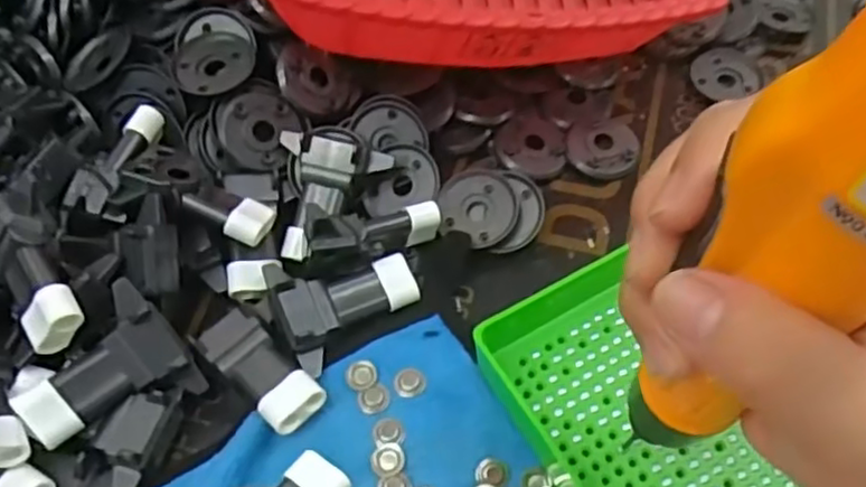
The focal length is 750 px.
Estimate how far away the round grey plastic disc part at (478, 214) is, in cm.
37.7
